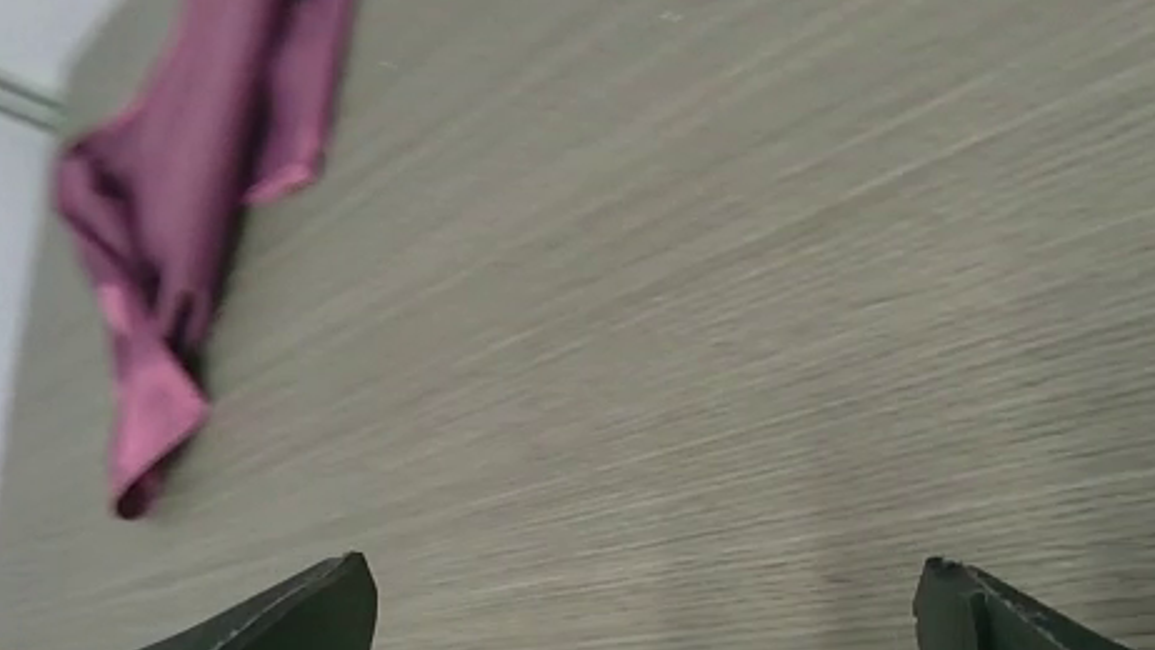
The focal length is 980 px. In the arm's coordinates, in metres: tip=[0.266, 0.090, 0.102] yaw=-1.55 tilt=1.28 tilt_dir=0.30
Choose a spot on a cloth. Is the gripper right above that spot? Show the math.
Cloth: pixel (226, 123)
Going straight down, the gripper lands at: (926, 645)
Offset right in the picture: about -0.340 m
Offset up in the picture: about 0.283 m
Picture right, in the arm's axes = (cos(yaw), sin(yaw)) = (cos(-1.55), sin(-1.55)) = (0.021, -1.000)
Picture up, in the arm's axes = (-sin(yaw), cos(yaw)) = (1.000, 0.021)
Move = offset right * picture right + offset up * picture up = -0.340 * (0.021, -1.000) + 0.283 * (1.000, 0.021) = (0.276, 0.346) m
New position = tip + move = (0.266, 0.090) + (0.276, 0.346) = (0.542, 0.436) m
Length of the move = sqrt(0.276^2 + 0.346^2) = 0.443 m
Lined up (within 0.02 m)? 0.443 >= 0.02, so no
